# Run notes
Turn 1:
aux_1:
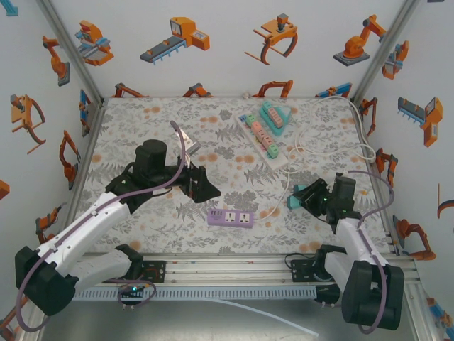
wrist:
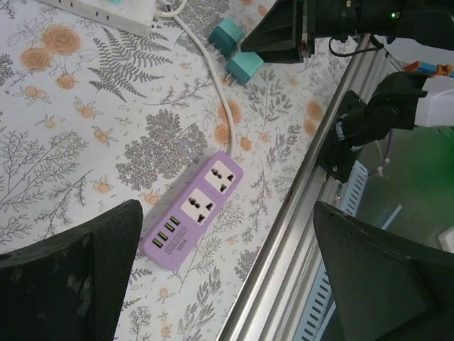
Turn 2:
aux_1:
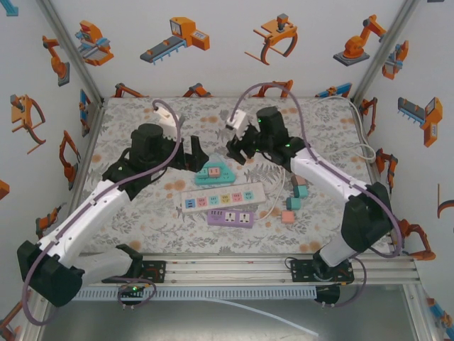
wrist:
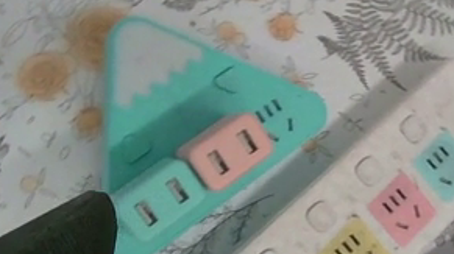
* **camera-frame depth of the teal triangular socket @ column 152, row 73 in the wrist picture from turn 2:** 13.2 inches
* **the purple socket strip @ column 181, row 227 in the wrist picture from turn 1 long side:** 6.2 inches
